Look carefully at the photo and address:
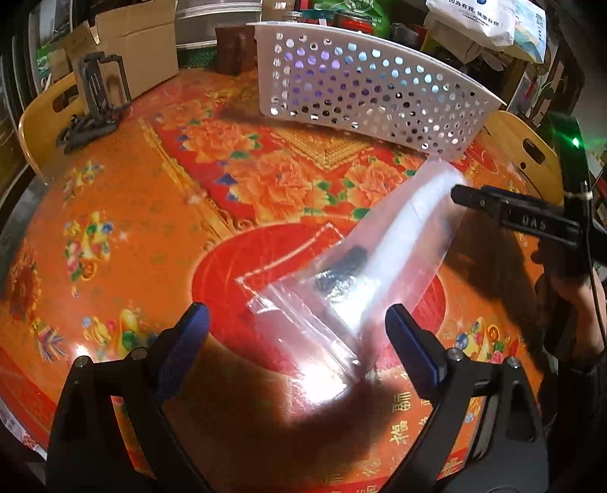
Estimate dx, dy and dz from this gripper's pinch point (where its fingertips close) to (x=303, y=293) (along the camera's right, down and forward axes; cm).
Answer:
(0.4, -0.4, -0.2)

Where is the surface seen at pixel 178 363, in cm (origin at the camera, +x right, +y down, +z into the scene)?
(-4.7, 4.9, 7.3)

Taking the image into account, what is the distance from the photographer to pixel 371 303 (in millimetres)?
132

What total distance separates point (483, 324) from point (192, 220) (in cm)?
24.9

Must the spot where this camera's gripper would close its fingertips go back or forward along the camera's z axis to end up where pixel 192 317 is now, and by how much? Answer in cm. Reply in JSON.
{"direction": "back", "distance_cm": 3.7}

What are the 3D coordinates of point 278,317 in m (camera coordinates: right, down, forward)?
(-0.011, 0.044, 0.126)

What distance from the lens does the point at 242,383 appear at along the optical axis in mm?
108

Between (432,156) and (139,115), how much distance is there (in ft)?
1.390

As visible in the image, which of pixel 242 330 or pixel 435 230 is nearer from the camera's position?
pixel 242 330

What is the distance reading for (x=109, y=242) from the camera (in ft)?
0.469

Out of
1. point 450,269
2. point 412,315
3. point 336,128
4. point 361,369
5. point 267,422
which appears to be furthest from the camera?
point 336,128

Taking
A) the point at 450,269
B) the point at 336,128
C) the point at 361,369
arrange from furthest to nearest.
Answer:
1. the point at 336,128
2. the point at 450,269
3. the point at 361,369

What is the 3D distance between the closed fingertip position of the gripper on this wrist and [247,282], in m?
0.034

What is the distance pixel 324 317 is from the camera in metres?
0.125

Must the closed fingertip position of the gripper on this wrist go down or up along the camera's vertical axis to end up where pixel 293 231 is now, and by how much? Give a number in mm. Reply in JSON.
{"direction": "up", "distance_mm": 40}

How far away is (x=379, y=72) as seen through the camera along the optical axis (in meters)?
0.172

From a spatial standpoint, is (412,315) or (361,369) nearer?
(361,369)

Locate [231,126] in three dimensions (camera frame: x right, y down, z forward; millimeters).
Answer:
(-78, -133, 245)

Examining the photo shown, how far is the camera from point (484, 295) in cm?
15.3

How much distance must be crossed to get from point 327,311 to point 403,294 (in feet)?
0.187

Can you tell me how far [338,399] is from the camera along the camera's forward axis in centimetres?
10.7

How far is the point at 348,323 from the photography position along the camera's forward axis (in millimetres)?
126

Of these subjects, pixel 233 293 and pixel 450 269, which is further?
pixel 450 269

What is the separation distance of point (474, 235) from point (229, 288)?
9.23 inches

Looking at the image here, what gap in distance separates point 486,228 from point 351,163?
0.175 m

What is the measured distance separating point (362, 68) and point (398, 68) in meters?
0.036

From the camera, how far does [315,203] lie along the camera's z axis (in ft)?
0.614
